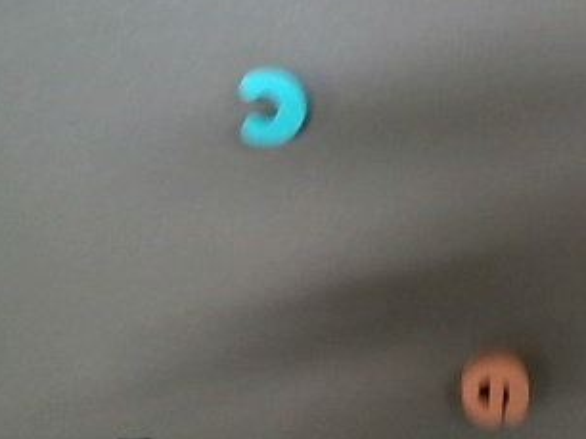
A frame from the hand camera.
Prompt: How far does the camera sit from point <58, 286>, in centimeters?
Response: Approx. 28.8 centimeters

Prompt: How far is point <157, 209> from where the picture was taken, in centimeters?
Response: Approx. 27.7 centimeters

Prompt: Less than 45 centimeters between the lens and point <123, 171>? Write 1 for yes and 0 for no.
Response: 1

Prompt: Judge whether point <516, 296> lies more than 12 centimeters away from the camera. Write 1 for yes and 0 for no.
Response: 1

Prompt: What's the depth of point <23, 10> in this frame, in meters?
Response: Approx. 0.264 meters

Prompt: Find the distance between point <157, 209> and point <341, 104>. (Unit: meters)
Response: Approx. 0.076 meters

